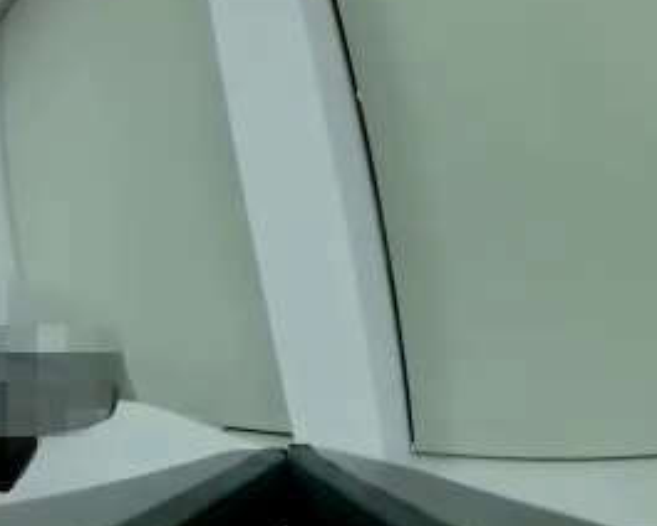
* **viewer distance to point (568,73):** 57.4 cm
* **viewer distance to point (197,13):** 84.2 cm
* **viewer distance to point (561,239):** 63.7 cm
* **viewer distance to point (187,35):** 86.7 cm
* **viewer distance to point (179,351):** 108.3 cm
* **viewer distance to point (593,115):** 57.2 cm
